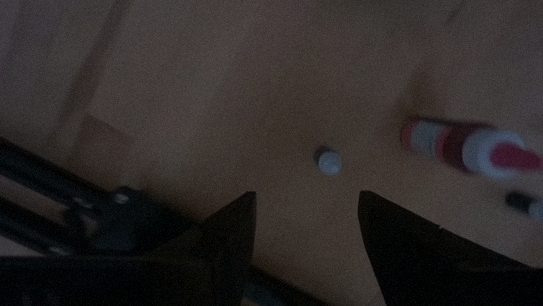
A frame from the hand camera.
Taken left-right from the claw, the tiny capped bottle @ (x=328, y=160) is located 0.03m to the right.
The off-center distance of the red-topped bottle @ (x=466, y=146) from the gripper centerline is 0.11m to the right.
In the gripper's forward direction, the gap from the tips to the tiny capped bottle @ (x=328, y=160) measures 0.12m.
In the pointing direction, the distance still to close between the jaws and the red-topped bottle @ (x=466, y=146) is 0.06m.
